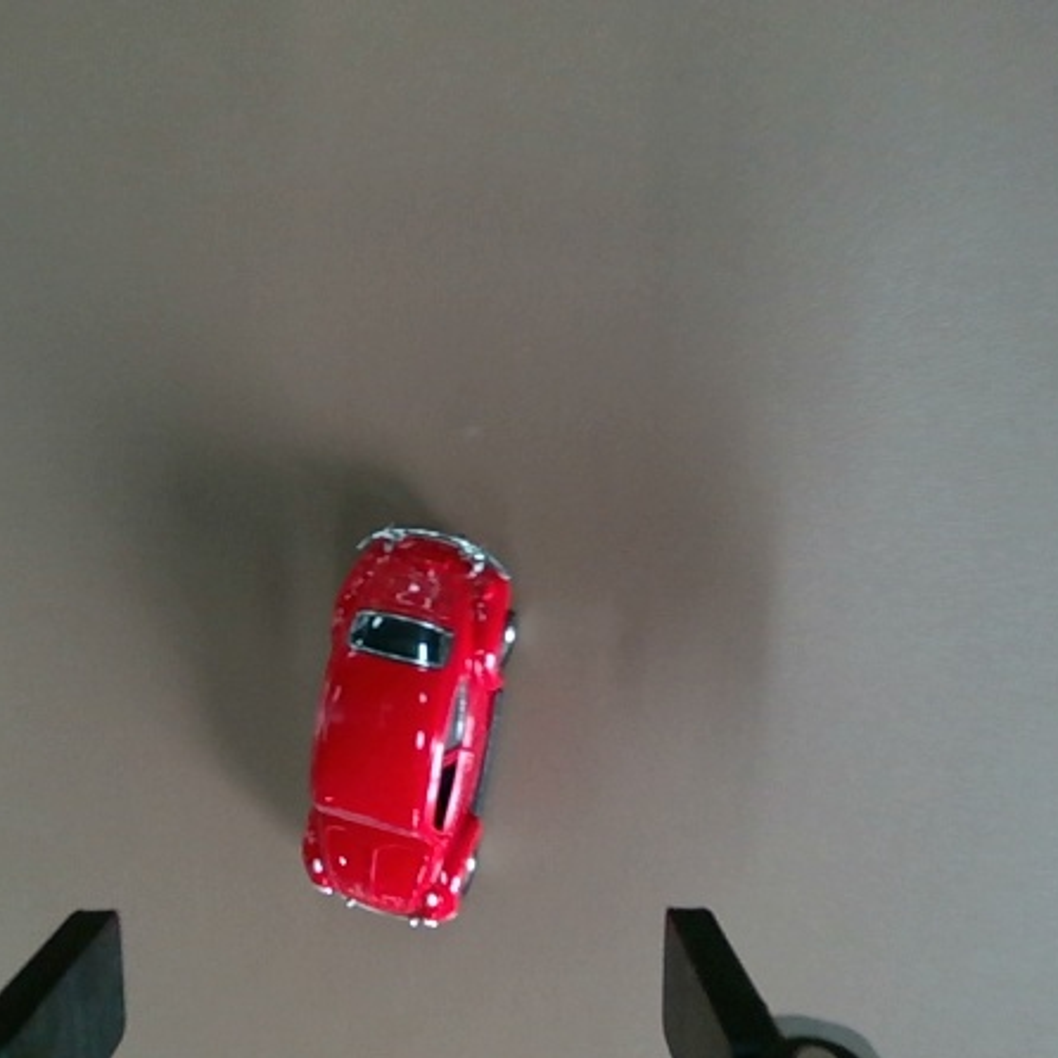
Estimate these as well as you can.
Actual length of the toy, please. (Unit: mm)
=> 97
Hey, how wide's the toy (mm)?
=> 43
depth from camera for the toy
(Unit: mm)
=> 213
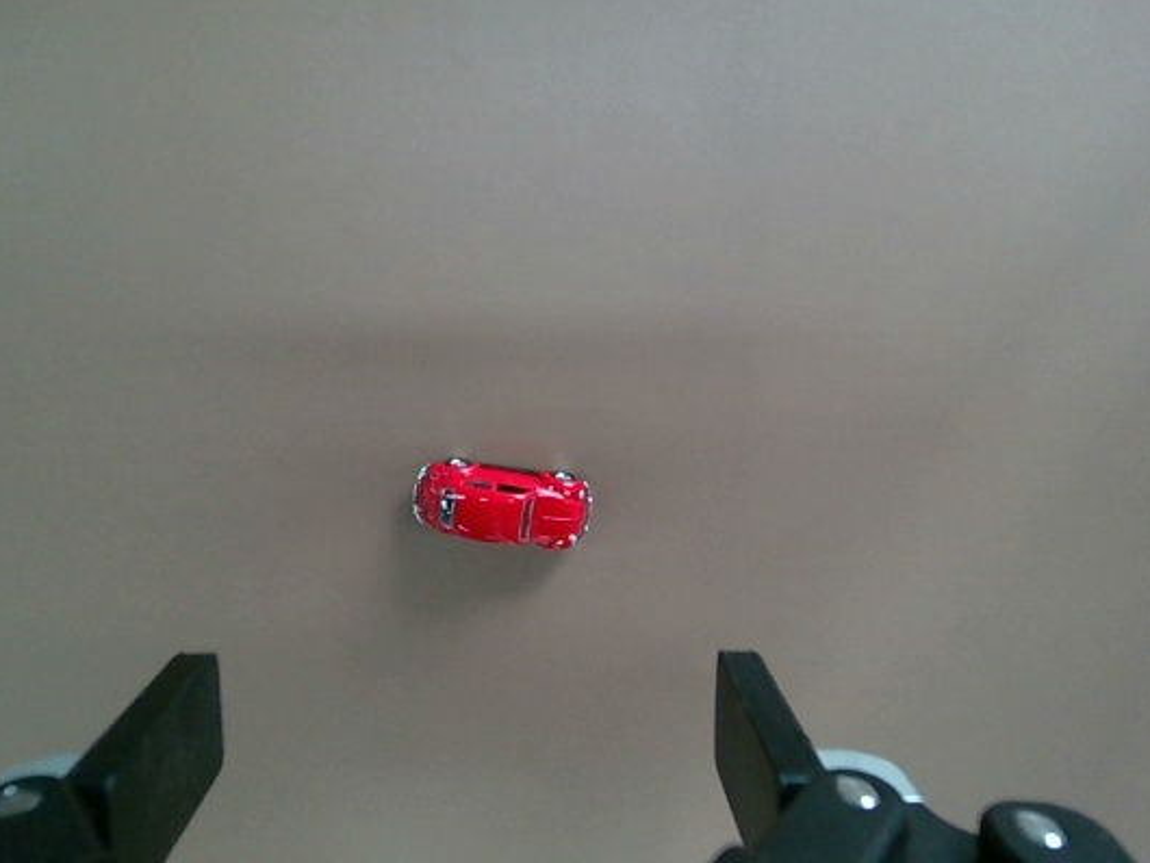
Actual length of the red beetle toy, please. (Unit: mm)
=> 112
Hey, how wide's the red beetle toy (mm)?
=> 48
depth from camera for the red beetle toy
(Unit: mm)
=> 512
